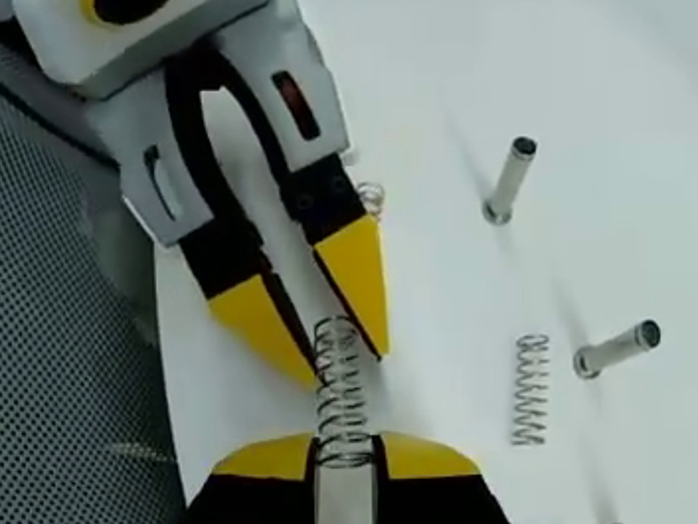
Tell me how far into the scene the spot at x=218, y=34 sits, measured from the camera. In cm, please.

roughly 11.9 cm

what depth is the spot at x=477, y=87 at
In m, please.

roughly 0.263 m

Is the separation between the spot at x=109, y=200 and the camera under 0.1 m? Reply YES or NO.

NO

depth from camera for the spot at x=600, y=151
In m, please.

roughly 0.235 m

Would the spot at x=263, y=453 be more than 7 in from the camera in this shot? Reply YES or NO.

NO

